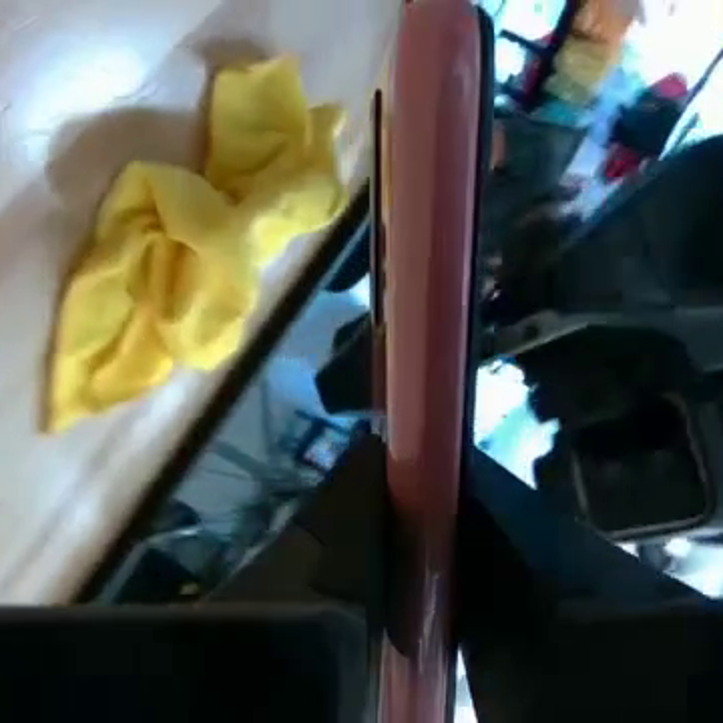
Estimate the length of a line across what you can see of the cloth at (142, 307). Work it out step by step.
Actual span ≈ 22.3 cm
Edges: (50, 431), (302, 95)
Span in pixels = sqrt((302 - 50)^2 + (431 - 95)^2) = 420 px
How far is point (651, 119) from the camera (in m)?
3.464
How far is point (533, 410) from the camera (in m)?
0.234
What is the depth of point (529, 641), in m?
0.061
